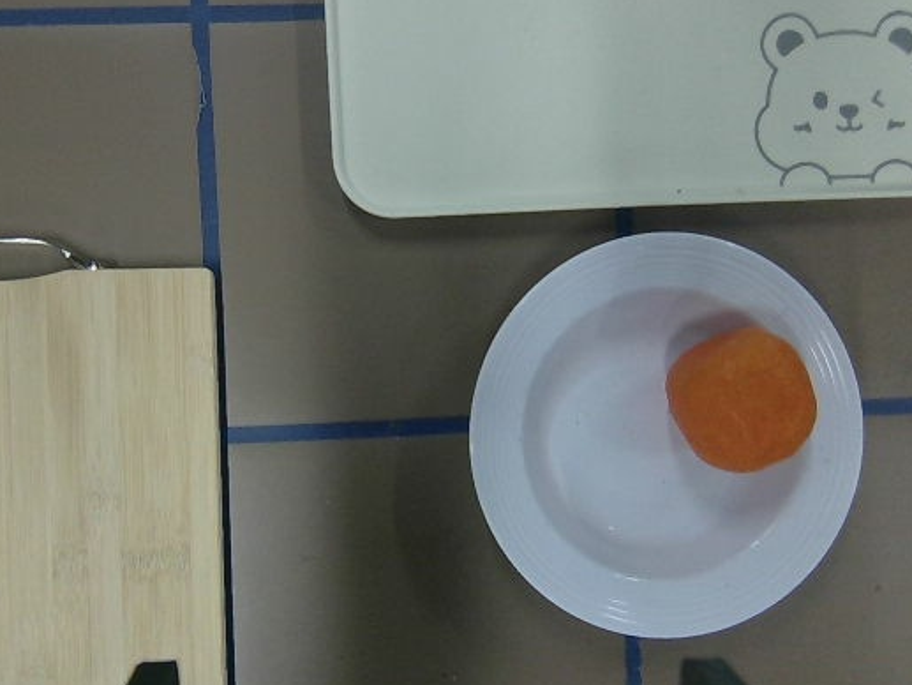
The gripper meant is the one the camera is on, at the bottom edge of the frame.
To line up with the tray seen at (508,85), the gripper must shift right.
Along the gripper's pointing direction, the orange lies ahead of the fingertips by 26 cm.
The left-right offset of the plate seen at (650,542) with respect to the end effector is 15 cm right.
